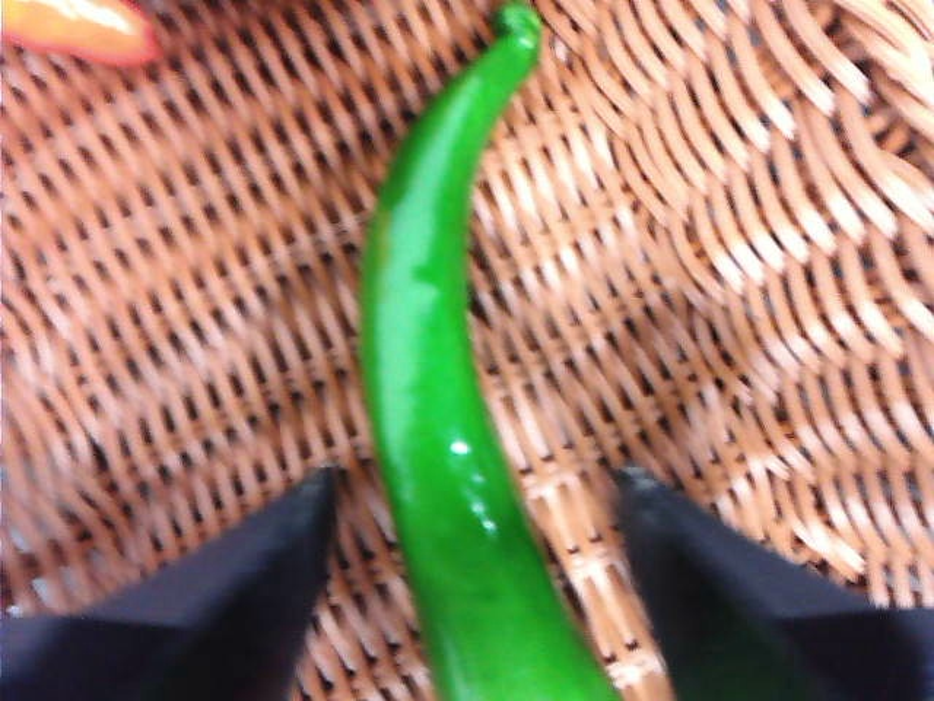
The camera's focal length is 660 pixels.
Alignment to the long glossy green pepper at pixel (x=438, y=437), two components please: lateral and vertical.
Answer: left by 0.7 cm, up by 1.5 cm
